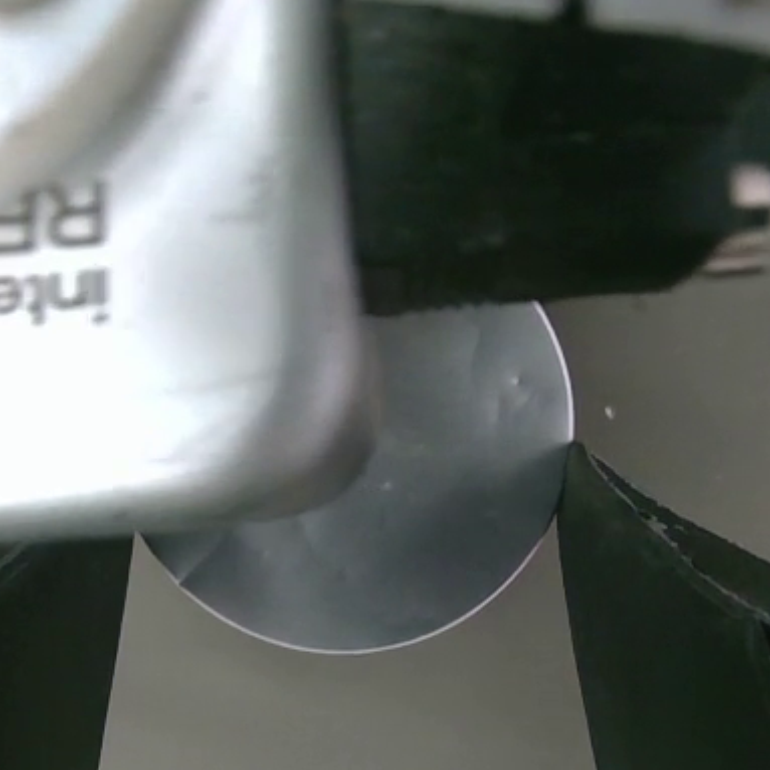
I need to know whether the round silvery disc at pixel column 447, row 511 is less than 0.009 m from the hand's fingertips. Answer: no
